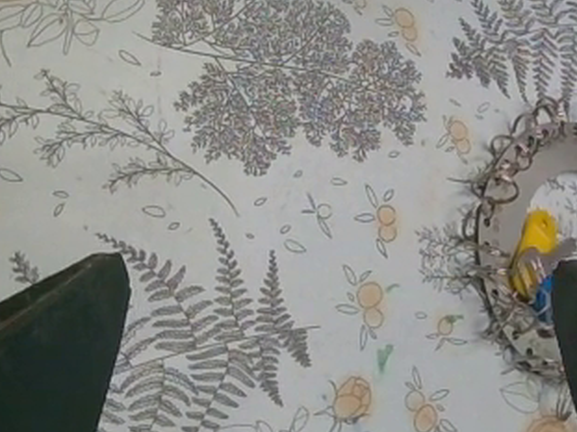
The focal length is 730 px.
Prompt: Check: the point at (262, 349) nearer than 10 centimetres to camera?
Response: No.

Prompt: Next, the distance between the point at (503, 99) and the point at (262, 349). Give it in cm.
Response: 18.0 centimetres.

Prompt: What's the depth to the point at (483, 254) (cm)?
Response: 34.2 centimetres.

